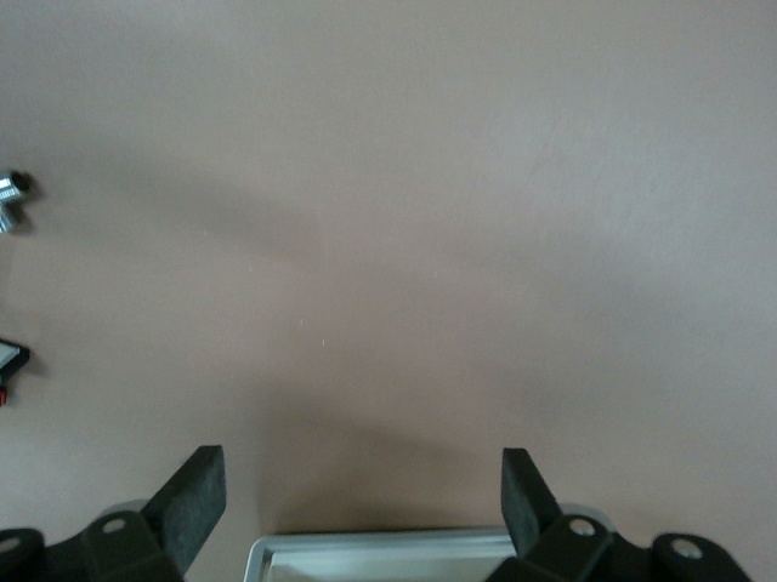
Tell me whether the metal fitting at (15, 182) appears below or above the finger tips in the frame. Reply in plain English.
The metal fitting at (15, 182) appears above the finger tips in the frame.

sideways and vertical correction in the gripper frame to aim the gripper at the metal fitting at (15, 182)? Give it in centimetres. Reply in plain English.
The sideways and vertical offset from the gripper's axis to the metal fitting at (15, 182) is 25.2 cm left and 12.7 cm up.

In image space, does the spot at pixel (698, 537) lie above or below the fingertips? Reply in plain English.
The spot at pixel (698, 537) appears below the fingertips in the camera image.

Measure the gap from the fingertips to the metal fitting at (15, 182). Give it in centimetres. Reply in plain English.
The distance separating the metal fitting at (15, 182) from the fingertips is 33.0 cm.

